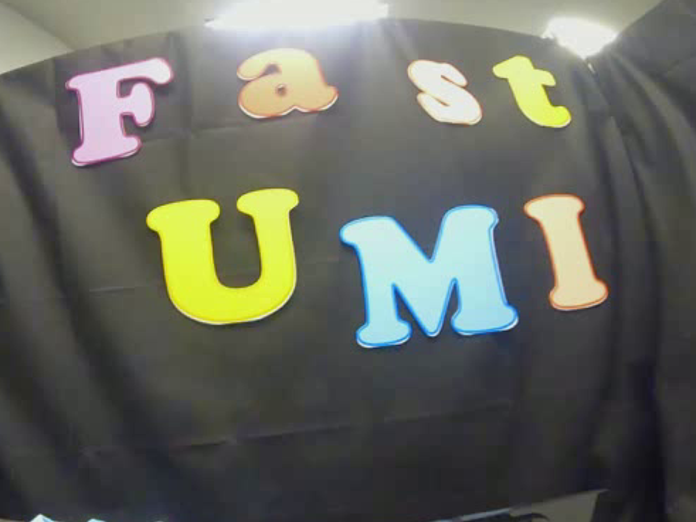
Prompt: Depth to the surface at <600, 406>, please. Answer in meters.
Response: 0.999 m

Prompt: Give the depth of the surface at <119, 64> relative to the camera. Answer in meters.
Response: 0.986 m

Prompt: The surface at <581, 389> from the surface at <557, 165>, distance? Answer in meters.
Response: 0.609 m

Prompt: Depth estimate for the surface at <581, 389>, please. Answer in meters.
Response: 0.995 m

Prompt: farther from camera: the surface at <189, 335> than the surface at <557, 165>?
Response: no

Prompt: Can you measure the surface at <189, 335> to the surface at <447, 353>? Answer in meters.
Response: 0.547 m

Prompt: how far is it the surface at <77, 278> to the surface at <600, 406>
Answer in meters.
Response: 1.274 m

